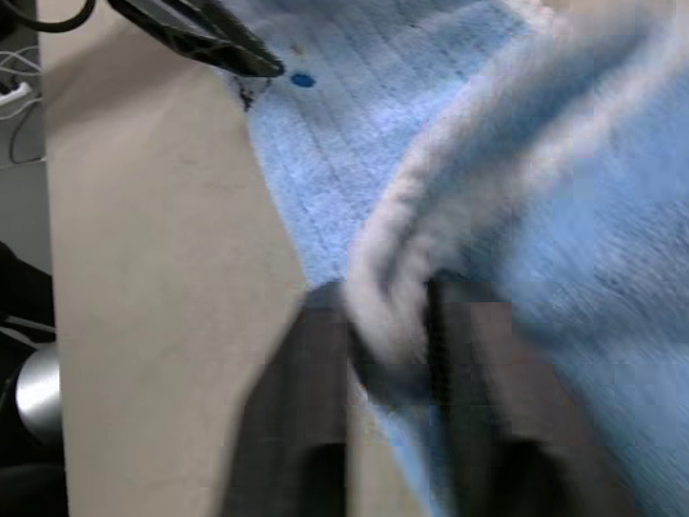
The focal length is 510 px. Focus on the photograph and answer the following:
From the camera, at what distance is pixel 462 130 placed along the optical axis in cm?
9.5

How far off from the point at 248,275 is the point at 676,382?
0.143 metres

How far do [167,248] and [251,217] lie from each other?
0.042 metres

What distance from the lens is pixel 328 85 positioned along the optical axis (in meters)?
0.199

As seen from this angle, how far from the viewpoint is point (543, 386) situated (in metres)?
0.064

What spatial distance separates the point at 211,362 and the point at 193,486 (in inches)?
1.64

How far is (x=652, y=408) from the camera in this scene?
7.9cm

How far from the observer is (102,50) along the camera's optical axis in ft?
1.017

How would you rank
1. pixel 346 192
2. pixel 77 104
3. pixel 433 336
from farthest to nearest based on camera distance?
pixel 77 104
pixel 346 192
pixel 433 336

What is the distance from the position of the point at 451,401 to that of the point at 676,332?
4.0cm

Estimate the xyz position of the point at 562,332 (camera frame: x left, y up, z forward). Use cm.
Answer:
(-3.6, -1.2, 8.3)

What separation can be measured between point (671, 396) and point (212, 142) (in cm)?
20.4

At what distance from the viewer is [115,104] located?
0.915 ft

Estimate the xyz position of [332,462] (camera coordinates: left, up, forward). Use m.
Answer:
(0.001, -0.025, 0.061)

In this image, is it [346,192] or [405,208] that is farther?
[346,192]

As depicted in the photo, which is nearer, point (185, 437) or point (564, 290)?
point (564, 290)

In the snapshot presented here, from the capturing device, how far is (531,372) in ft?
0.215

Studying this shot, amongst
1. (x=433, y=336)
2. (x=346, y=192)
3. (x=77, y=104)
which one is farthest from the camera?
(x=77, y=104)

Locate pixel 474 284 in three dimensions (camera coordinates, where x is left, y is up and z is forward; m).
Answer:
(-0.021, -0.004, 0.082)

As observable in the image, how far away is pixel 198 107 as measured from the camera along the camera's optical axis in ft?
0.816

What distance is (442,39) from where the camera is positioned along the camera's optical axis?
189 mm

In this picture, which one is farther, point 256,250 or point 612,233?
point 256,250
